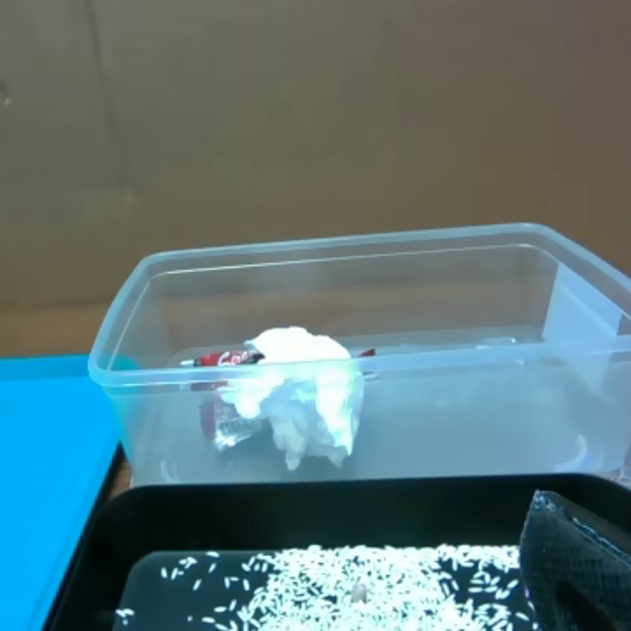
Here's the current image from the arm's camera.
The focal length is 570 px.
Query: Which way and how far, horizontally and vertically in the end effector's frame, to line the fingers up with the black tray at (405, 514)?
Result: Right: 8.2 cm, down: 14.9 cm.
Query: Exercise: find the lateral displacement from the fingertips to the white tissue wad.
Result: Right: 2.9 cm.
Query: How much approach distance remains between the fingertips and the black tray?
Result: 15.7 cm.
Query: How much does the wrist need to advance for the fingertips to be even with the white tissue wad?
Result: 18.0 cm.
